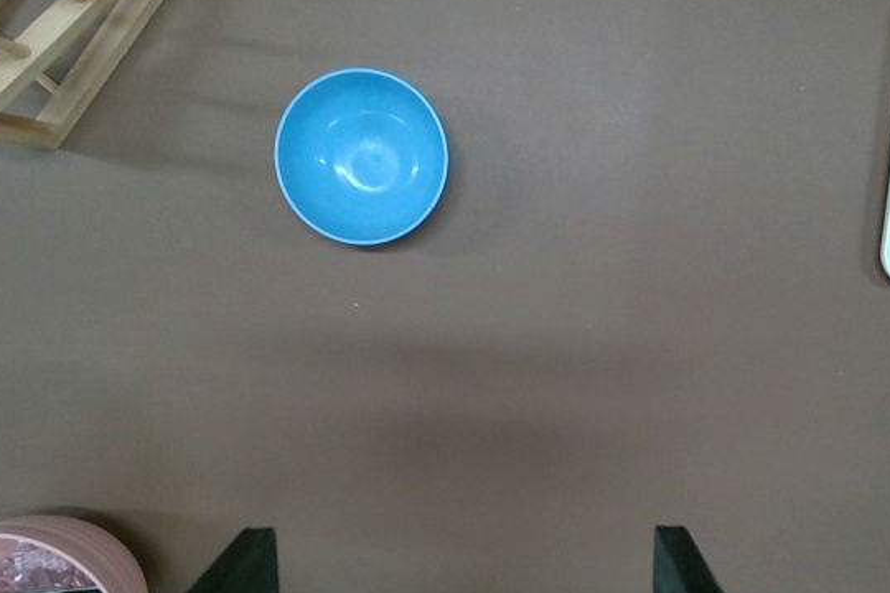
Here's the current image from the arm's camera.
Which direction, left or right, aligns the end effector with the blue bowl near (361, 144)?
Answer:
left
remaining fingertip advance to the blue bowl, in millimetres?
Answer:
383 mm
on the wrist cam picture how far up or down is the blue bowl from where the fingers aim
In millimetres, please.
Answer:
up 158 mm
